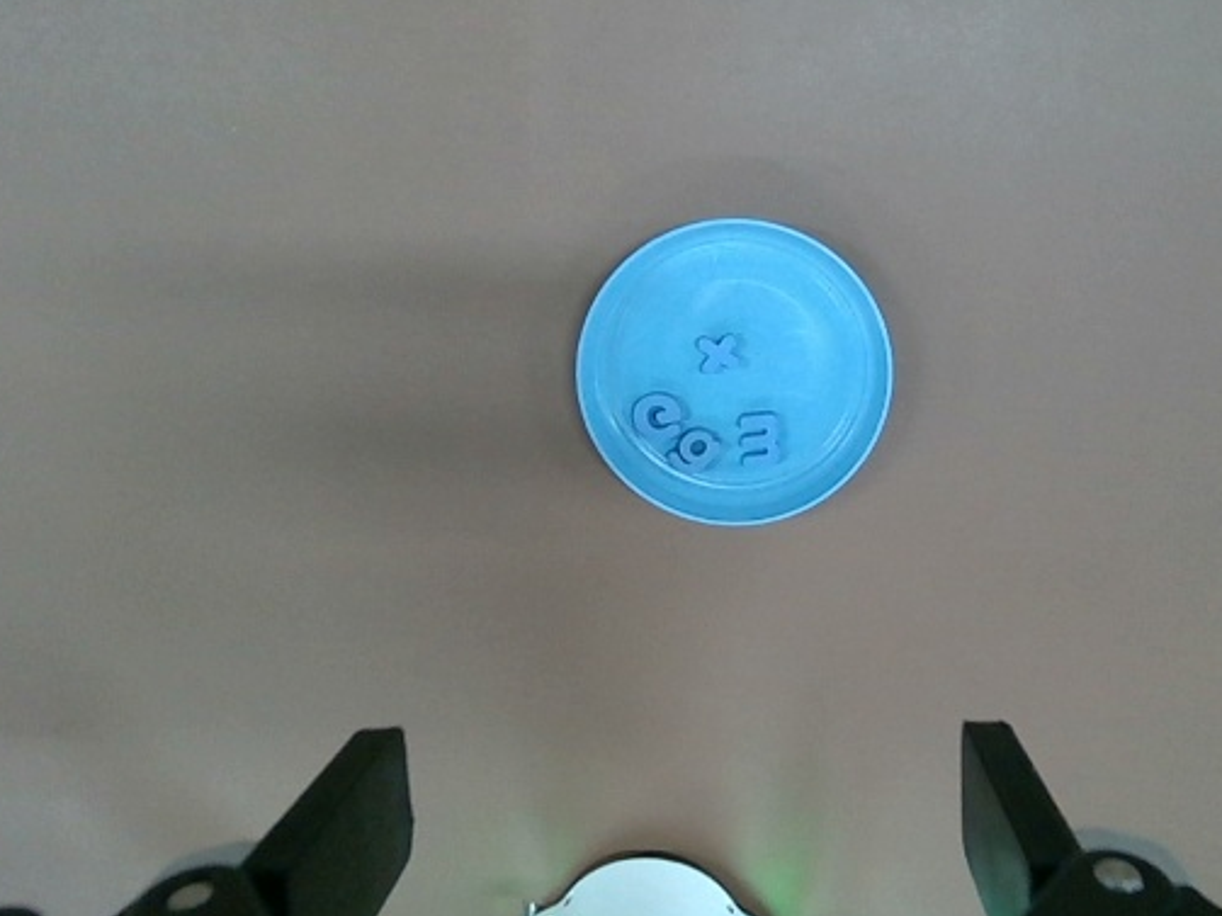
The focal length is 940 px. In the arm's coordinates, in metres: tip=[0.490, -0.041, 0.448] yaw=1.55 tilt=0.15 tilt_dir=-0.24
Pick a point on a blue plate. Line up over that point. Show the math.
Blue plate: at (732, 343)
Going straight down, the gripper lands at: (744, 311)
Error right in the image ≈ -0.008 m
Error up in the image ≈ -0.020 m
Image right, in the arm's axes = (cos(yaw), sin(yaw)) = (cos(1.55), sin(1.55)) = (0.021, 1.000)
Image up, in the arm's axes = (-sin(yaw), cos(yaw)) = (-1.000, 0.021)
Move = error right * image right + error up * image up = -0.008 * (0.021, 1.000) + (-0.020) * (-1.000, 0.021) = (0.020, -0.008) m
Goal = tip + move = (0.490, -0.041) + (0.020, -0.008) = (0.510, -0.049) m
Length of the move = sqrt(0.020^2 + (-0.008)^2) = 0.022 m
Lined up to begin with (within 0.02 m)? 0.022 >= 0.02, so no
